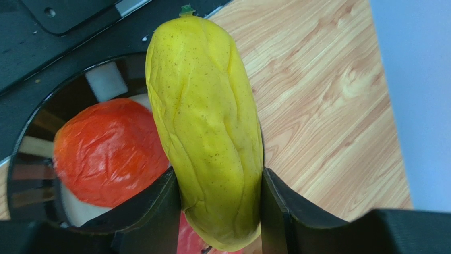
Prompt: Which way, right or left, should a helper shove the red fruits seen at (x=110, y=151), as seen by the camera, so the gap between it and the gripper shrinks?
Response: right

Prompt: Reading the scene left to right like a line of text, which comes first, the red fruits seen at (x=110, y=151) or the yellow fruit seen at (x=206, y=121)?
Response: the red fruits

